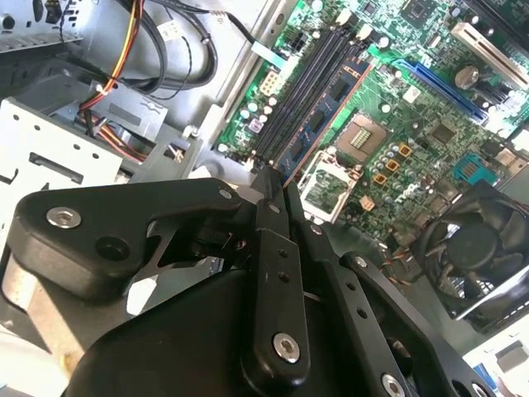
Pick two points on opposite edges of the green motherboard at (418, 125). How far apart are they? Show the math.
Actual size: about 24.9 cm
Edge pixels: (276, 42), (506, 177)
Apparent size = sqrt((506 - 276)^2 + (177 - 42)^2) = 267 px
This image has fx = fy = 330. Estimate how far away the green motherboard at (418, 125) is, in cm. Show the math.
Depth = focal length * actual size / apparent size = 330 * 24.9 / 267 = 30.8 cm
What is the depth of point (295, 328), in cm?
6.7
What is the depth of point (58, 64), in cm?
24.1
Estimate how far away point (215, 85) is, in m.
0.309
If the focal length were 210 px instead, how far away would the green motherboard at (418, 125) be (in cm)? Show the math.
Depth = focal length * actual size / apparent size = 210 * 24.9 / 267 = 19.6 cm
